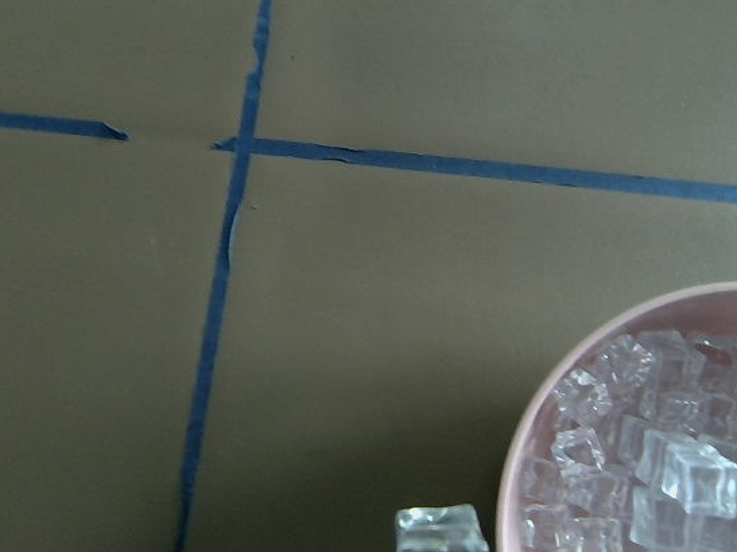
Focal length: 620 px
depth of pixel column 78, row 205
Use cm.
The depth is 38.7 centimeters.
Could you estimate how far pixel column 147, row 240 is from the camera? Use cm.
It's about 37.8 centimeters away.
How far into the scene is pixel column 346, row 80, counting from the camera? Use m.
Somewhere near 0.376 meters.
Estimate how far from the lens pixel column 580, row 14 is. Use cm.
The camera is 36.4 centimeters from pixel column 580, row 14.
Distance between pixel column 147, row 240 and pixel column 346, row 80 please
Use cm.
They're about 15.4 centimeters apart.
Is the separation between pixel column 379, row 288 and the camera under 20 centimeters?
No
